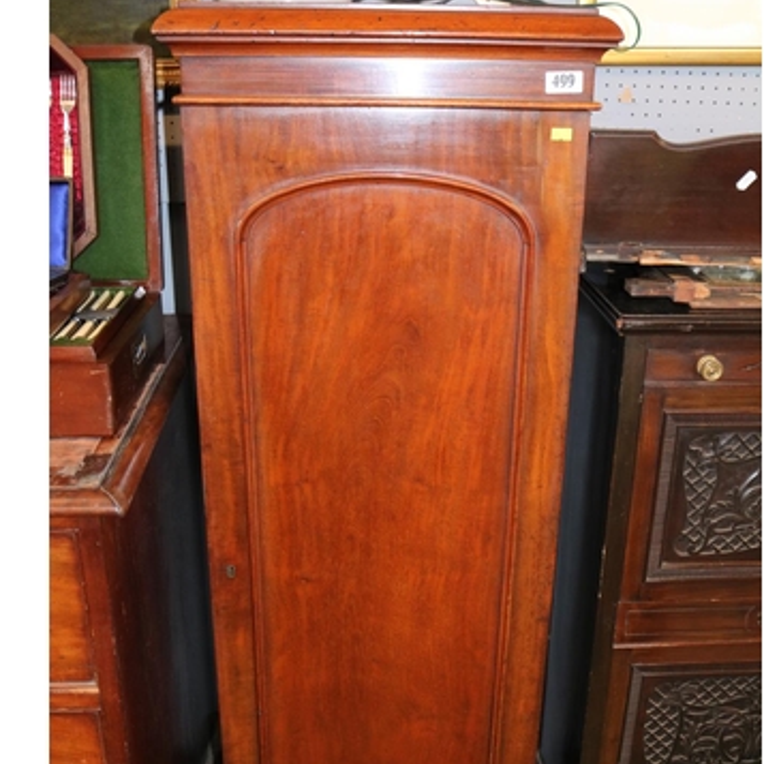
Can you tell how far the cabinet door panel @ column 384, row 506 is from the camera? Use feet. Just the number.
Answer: 7.1
